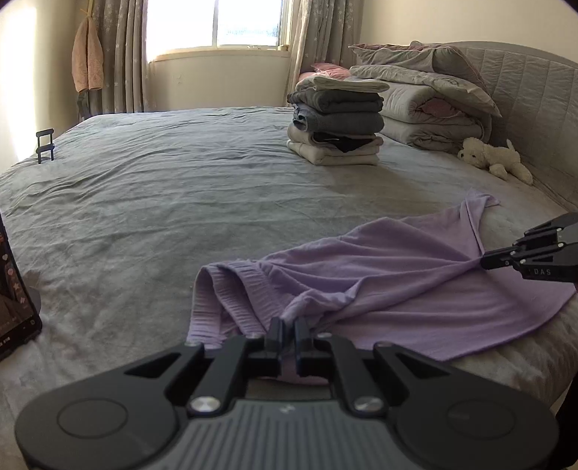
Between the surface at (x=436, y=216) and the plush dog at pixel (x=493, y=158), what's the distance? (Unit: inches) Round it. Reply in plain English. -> The segment joining the surface at (x=436, y=216) and the plush dog at pixel (x=493, y=158) has a length of 27 in.
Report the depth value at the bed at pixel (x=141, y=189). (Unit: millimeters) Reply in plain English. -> Relative to the camera, the bed at pixel (x=141, y=189) sits at a depth of 413 mm.
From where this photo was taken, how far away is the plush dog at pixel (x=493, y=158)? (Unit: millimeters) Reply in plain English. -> Seen from the camera, the plush dog at pixel (x=493, y=158) lies at a depth of 771 mm.
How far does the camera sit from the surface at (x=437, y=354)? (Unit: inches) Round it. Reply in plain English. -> Measured from the camera, the surface at (x=437, y=354) is 7 in away.
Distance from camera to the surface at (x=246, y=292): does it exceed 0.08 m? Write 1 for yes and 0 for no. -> 1
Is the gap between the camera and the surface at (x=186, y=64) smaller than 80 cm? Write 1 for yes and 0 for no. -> 0
